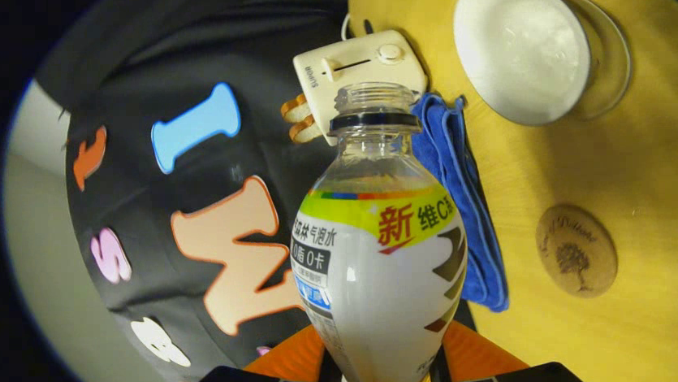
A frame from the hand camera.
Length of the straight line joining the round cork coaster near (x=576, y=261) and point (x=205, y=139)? roughly 78.0 cm
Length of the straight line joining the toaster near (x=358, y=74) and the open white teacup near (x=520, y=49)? roughly 21.0 cm
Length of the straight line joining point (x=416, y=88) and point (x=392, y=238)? roughly 30.5 cm
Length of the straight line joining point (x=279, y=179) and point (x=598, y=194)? roughly 58.9 cm
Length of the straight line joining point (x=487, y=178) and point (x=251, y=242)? roughly 52.6 cm
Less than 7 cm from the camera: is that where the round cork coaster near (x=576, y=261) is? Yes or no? no
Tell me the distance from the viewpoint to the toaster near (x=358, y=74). Roughly 30.6 cm from the viewpoint.
